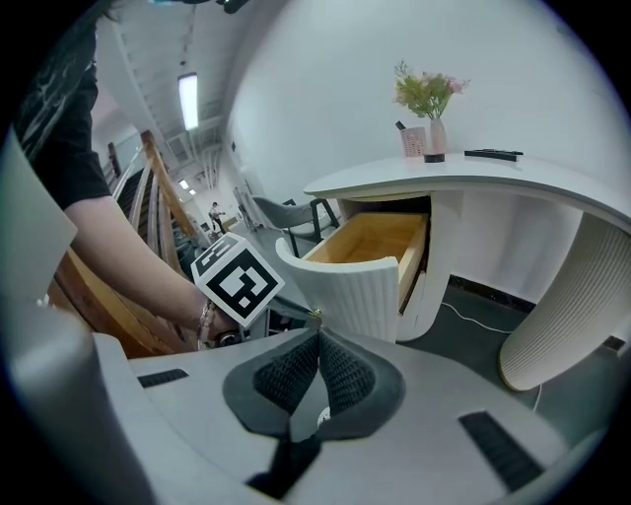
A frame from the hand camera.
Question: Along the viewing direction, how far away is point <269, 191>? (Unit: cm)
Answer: 220.7 cm

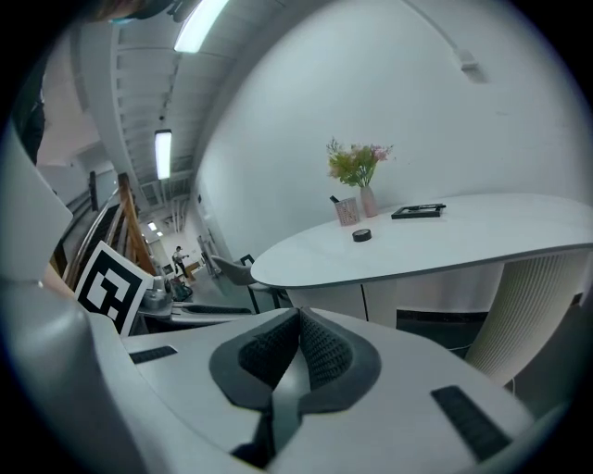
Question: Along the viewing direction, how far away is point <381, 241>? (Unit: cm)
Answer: 31.6 cm

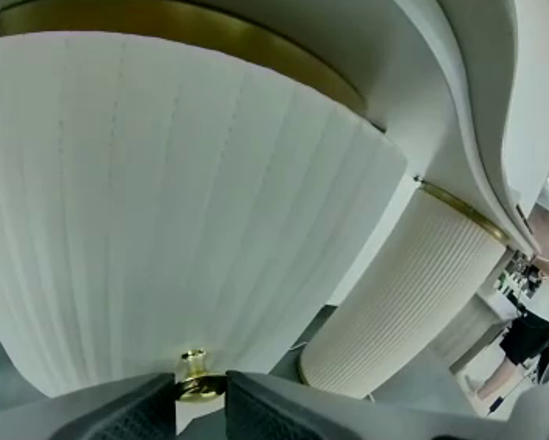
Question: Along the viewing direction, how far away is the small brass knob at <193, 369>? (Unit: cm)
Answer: 9.4 cm

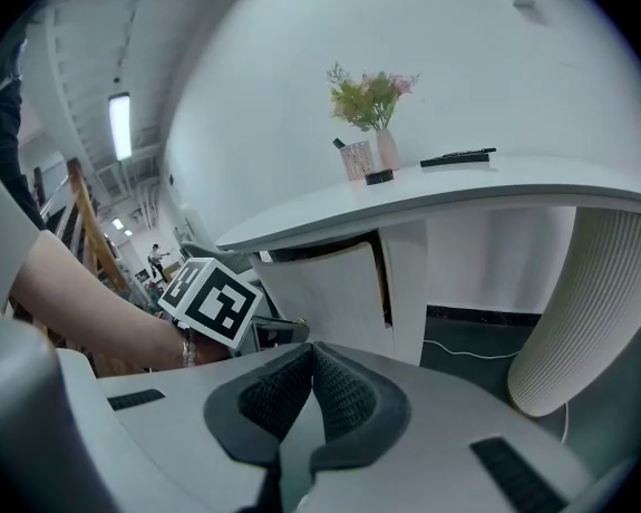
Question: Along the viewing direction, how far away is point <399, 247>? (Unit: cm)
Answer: 26.7 cm

